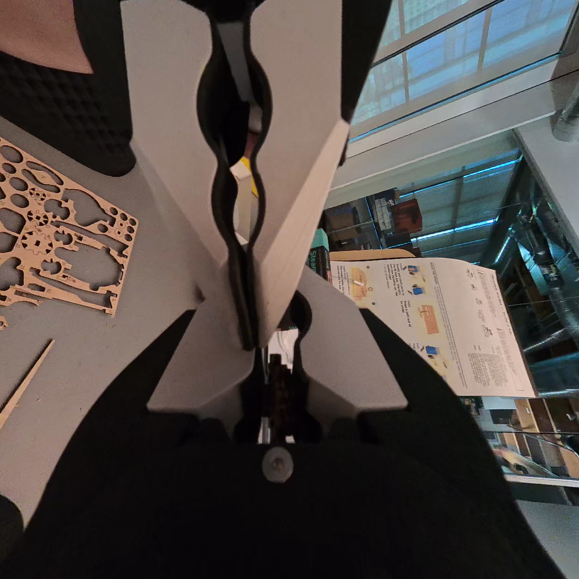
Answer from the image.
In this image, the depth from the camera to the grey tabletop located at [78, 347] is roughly 26.2 cm.
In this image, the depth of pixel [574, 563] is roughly 283.1 cm.
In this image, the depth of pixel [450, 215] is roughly 474.7 cm.
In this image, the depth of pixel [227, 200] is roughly 7.6 cm.
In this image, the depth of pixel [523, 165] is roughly 364.4 cm.
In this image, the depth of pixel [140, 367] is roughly 7.4 cm.
